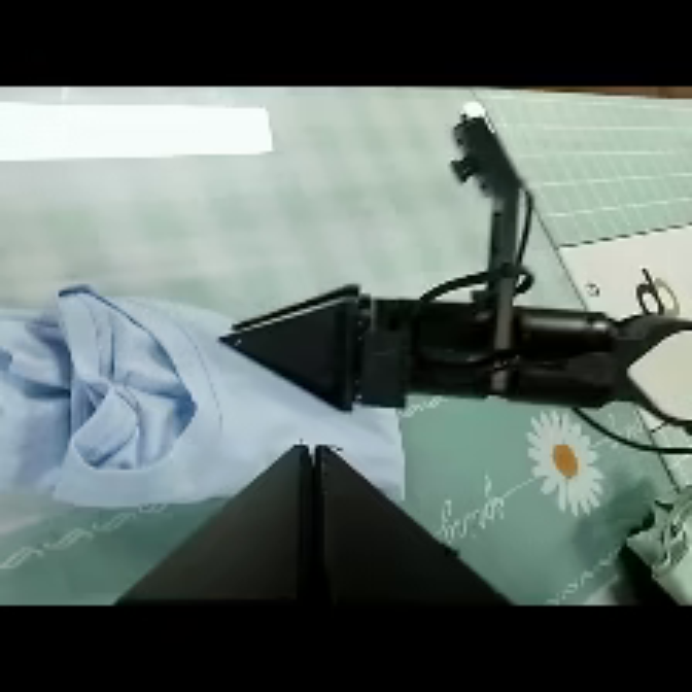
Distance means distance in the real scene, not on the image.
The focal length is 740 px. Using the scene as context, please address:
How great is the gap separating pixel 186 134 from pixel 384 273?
9.52 inches

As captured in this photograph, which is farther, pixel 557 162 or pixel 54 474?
pixel 557 162

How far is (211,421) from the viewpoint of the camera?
0.595 meters

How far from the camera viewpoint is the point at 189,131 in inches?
27.80

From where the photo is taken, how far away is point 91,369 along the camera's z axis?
556 mm

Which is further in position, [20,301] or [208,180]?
[208,180]

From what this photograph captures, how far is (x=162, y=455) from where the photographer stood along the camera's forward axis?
56.0 centimetres

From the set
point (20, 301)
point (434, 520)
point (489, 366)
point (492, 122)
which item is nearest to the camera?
point (489, 366)

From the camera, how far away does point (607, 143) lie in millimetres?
1206

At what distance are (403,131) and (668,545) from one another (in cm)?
55.1

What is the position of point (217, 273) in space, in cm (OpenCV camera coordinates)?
(-9.3, -7.5, 65.9)

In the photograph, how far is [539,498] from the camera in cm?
77.3

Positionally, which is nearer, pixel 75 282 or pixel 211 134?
pixel 75 282

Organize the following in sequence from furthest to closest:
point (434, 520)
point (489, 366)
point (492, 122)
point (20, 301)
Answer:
1. point (492, 122)
2. point (434, 520)
3. point (20, 301)
4. point (489, 366)

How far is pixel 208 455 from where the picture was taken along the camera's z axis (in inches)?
22.88

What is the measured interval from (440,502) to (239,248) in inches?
11.85

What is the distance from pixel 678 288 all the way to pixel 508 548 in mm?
624

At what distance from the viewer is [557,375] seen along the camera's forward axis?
1.438 ft

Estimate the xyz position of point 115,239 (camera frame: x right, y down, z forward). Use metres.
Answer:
(-0.171, -0.098, 0.614)

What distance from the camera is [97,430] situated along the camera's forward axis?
53.8cm

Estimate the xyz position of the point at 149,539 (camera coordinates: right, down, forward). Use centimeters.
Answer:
(-12.2, 12.9, 52.7)

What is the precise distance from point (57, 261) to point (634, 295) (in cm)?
80.8

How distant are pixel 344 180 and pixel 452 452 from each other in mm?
312
